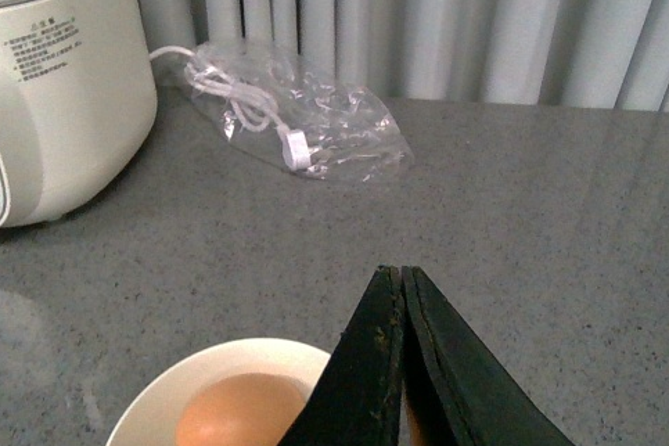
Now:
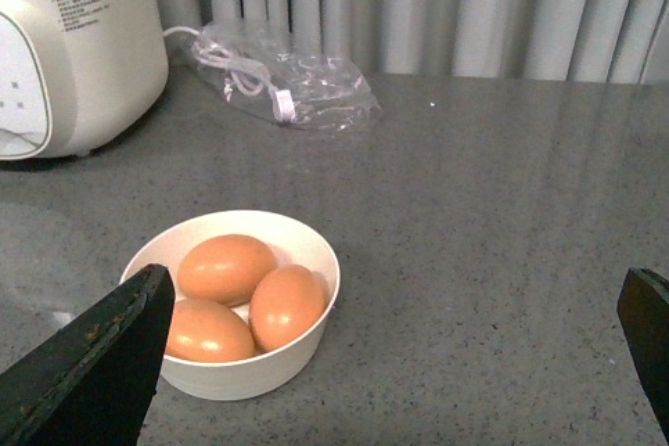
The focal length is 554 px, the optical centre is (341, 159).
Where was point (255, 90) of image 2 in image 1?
[261, 125]
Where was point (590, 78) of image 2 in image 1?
[643, 105]
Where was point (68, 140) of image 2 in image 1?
[33, 210]
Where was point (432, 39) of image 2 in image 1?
[462, 59]
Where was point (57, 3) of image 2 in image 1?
[11, 46]
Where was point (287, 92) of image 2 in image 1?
[301, 134]
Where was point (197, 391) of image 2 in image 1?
out of view
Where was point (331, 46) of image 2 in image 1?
[347, 68]
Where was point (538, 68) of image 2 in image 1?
[582, 92]
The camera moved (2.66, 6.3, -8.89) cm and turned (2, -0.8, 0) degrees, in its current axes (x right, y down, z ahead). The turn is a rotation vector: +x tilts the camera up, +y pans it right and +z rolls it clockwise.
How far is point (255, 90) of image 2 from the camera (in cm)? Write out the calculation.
Same point in image 1: (261, 125)
Lens distortion: small
With the camera's turn undone = (261, 125) rotated by (-2, 0.8, 0) degrees = (269, 144)
Disparity in y = 144 - 90 = 54 px
Pixels from centre = 144 - 159 = -15 px
Depth = (focal length * move down - pixels from centre * move ahead) / disparity = (554 * 6.3 - (-15) * (-8.89)) / 54 = (3490.2 - 133.35) / 54 = 3356.85 / 54 = 62.2 cm
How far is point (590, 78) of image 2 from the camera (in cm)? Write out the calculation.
Same point in image 1: (643, 105)
Lens distortion: small
With the camera's turn undone = (643, 105) rotated by (-2, 0.8, 0) degrees = (652, 124)
Disparity in x = 652 - 590 = 62 px
Pixels from centre = 652 - 341 = 311 px
Depth = (focal length * move right - pixels from centre * move ahead) / disparity = (554 * 2.66 - 311 * (-8.89)) / 62 = (1473.64 - (-2764.79)) / 62 = 4238.43 / 62 = 68.4 cm
